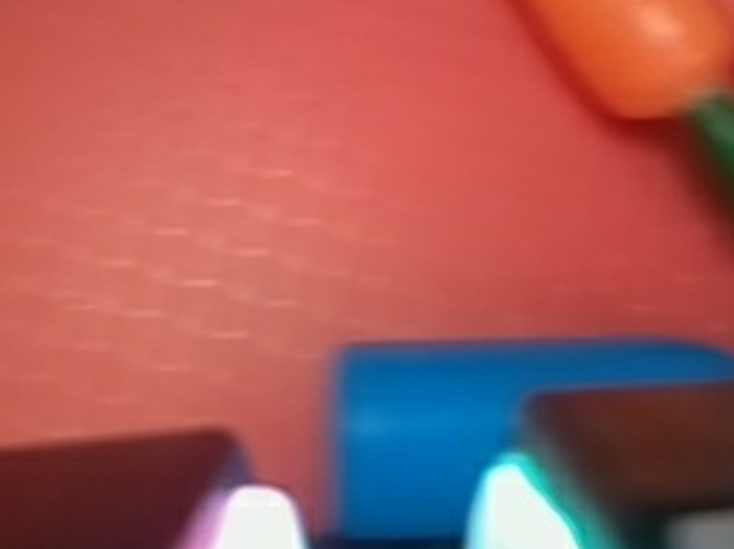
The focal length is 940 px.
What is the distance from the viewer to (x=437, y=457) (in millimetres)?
142

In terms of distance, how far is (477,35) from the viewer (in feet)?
0.62

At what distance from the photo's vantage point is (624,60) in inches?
6.99

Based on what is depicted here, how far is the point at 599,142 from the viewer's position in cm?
18.5

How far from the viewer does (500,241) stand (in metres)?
0.18

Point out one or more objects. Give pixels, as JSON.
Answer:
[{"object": "blue bottle toy", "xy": [508, 423]}]

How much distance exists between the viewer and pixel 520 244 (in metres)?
0.18

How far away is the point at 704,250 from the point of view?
0.600ft

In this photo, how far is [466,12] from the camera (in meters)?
0.19
